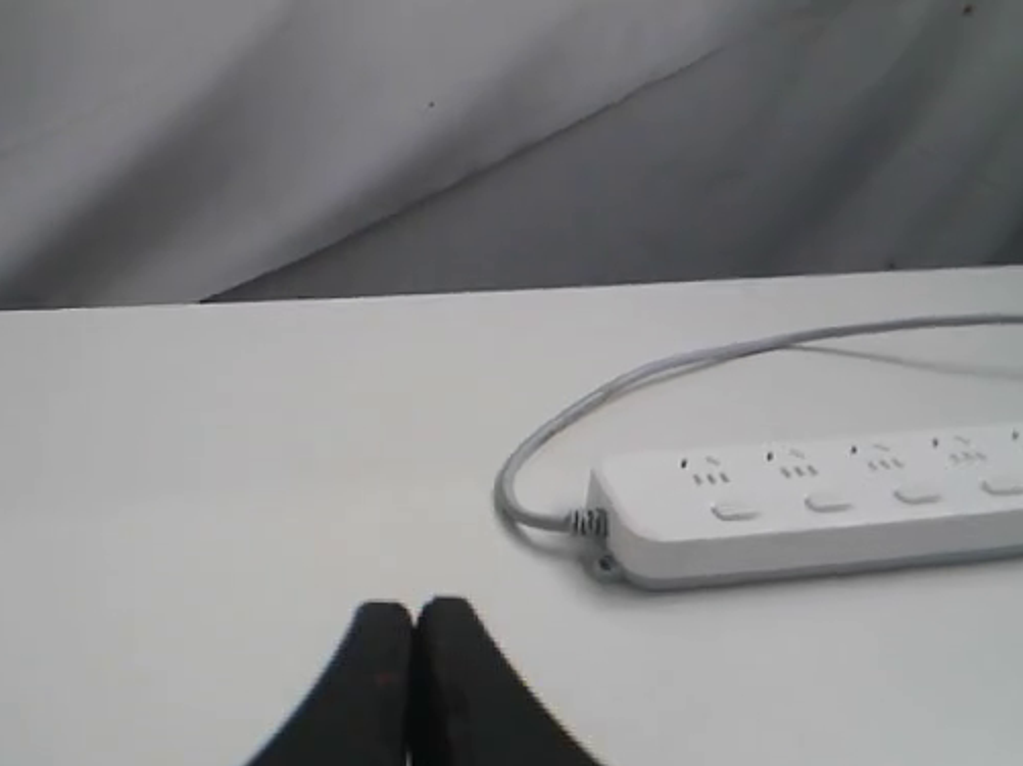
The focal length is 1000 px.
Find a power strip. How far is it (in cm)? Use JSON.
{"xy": [936, 495], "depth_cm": 43.1}
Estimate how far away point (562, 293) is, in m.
0.719
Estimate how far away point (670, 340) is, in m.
0.649
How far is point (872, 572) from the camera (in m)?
0.436
